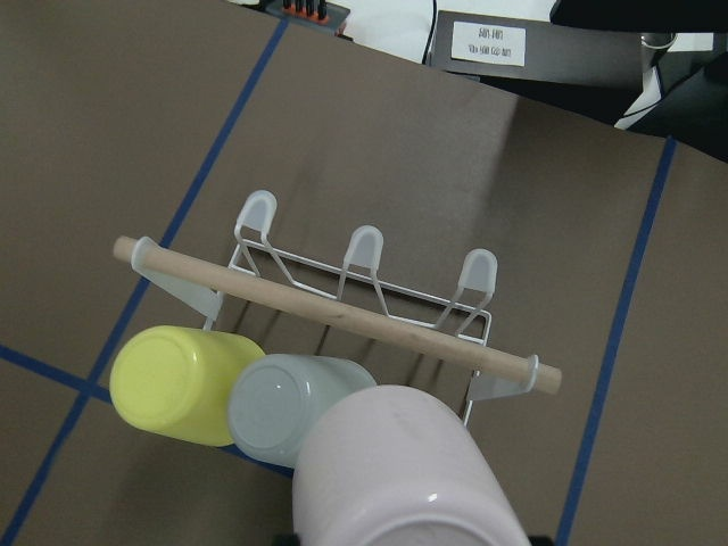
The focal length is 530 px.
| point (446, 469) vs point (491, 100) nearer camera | point (446, 469) |
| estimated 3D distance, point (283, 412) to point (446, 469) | 15.7 cm |
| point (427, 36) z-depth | 65.5 cm |
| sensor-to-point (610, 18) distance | 48.9 cm |
